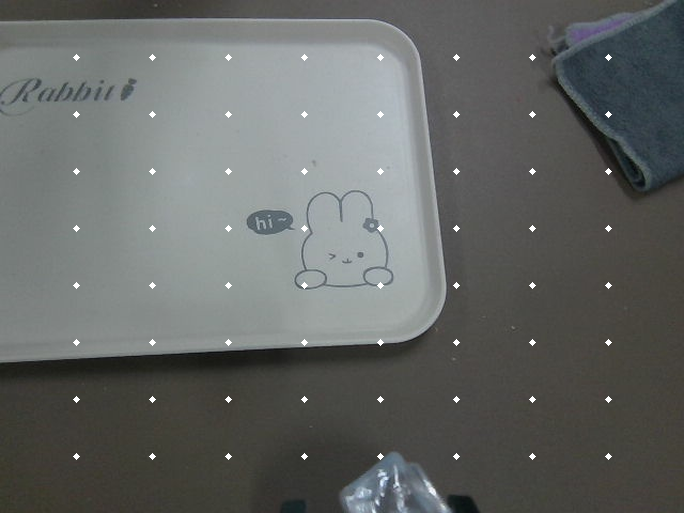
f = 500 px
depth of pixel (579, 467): 28.1 cm
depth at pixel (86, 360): 27.9 cm
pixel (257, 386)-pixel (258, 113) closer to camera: Pixel (257, 386)
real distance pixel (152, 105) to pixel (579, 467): 34.1 cm
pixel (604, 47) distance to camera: 34.9 cm
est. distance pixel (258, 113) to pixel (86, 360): 18.3 cm
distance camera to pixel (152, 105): 32.4 cm
